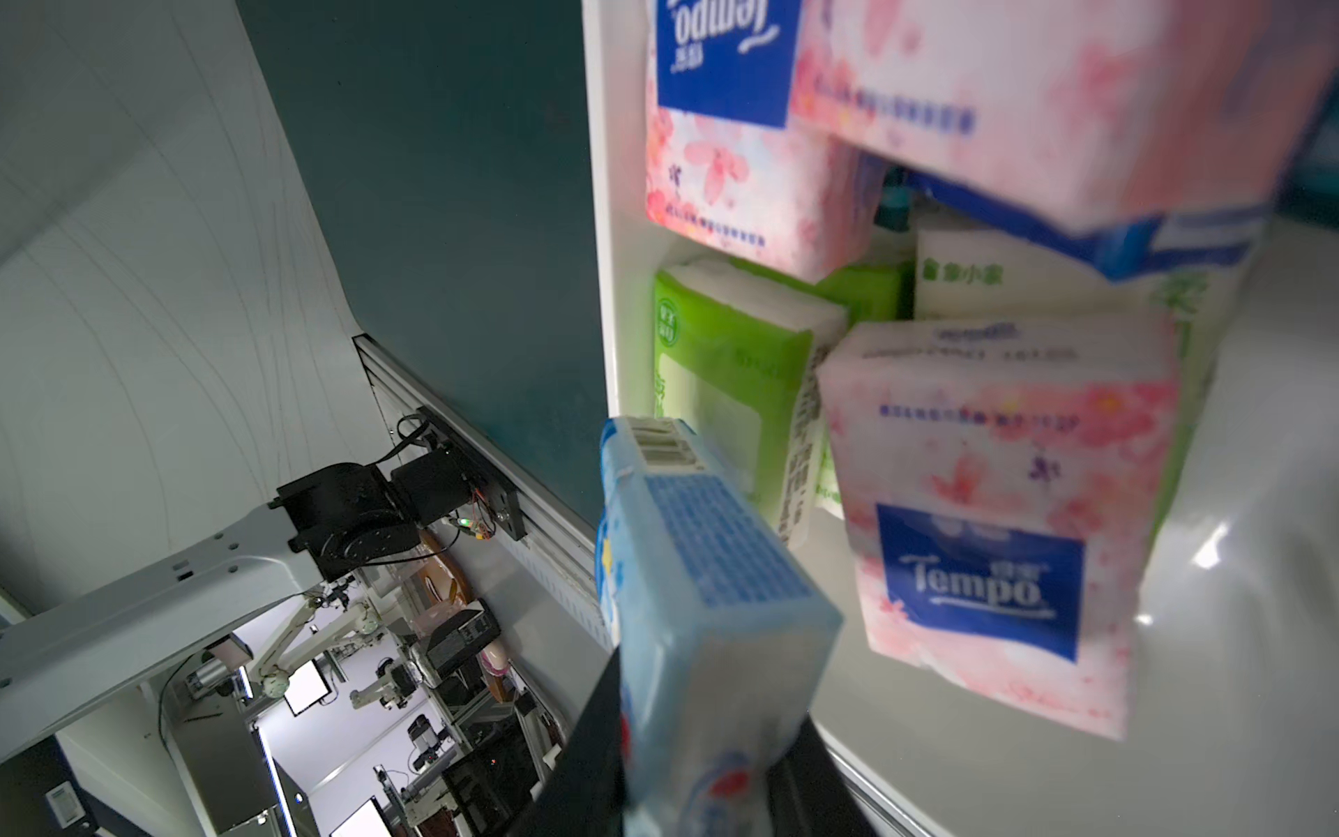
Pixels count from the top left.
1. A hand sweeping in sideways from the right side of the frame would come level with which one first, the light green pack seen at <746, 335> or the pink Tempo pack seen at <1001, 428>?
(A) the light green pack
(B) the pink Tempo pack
B
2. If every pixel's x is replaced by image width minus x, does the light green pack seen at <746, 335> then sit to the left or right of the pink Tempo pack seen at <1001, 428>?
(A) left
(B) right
B
